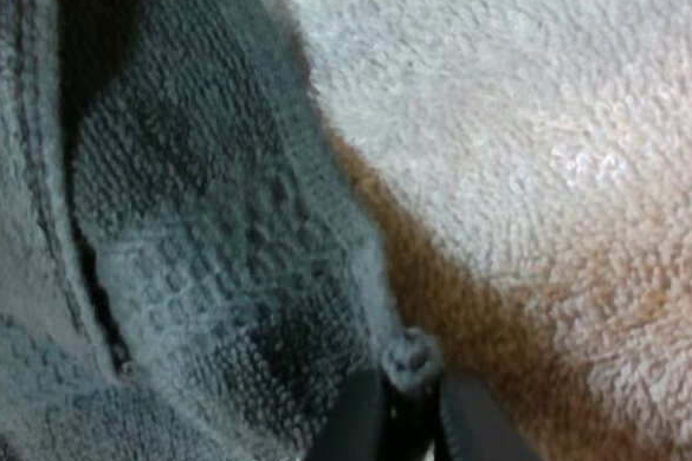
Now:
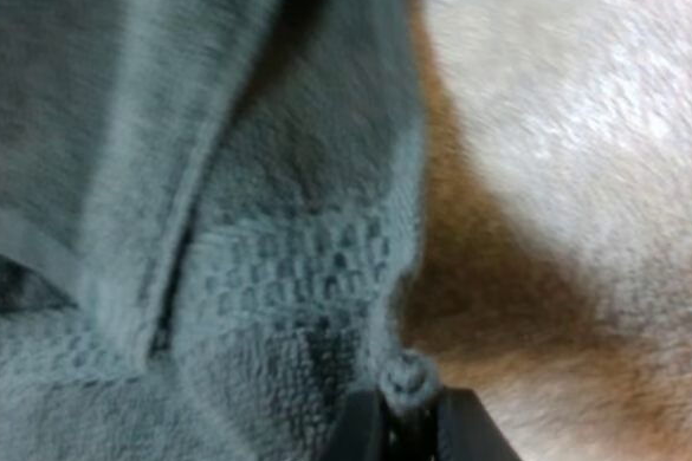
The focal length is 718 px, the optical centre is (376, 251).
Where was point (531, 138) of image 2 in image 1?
[383, 72]
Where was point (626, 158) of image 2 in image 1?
[492, 72]
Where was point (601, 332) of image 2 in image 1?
[505, 286]
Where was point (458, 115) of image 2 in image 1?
[304, 63]
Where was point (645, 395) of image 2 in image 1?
[568, 352]
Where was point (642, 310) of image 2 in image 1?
[545, 250]
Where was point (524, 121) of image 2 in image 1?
[373, 53]
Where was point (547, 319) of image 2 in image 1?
[443, 282]
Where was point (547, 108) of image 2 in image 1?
[395, 32]
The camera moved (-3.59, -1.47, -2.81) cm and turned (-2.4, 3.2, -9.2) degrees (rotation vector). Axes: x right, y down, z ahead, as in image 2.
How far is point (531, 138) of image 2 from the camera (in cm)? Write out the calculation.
Match in image 1: (383, 72)
Lens distortion: small
Without the rotation = (383, 72) rotated by (2.4, -3.2, 9.2) degrees = (374, 40)
Shift in x = 374 − 531 = -157 px
Pixels from centre = 374 − 376 = -2 px
Depth = (focal length × move right − pixels from centre × move ahead) / shift = (718 × (-3.59) − (-2) × (-2.81)) / (-157) = (-2577.62 − 5.62) / (-157) = -2583.24 / (-157) = 16.5 cm
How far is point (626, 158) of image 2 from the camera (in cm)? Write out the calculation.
Match in image 1: (492, 72)
Lens distortion: small
Without the rotation = (492, 72) rotated by (2.4, -3.2, 9.2) degrees = (482, 59)
Shift in x = 482 − 626 = -144 px
Pixels from centre = 482 − 376 = 106 px
Depth = (focal length × move right − pixels from centre × move ahead) / shift = (718 × (-3.59) − 106 × (-2.81)) / (-144) = (-2577.62 − (-297.86)) / (-144) = -2279.76 / (-144) = 15.8 cm
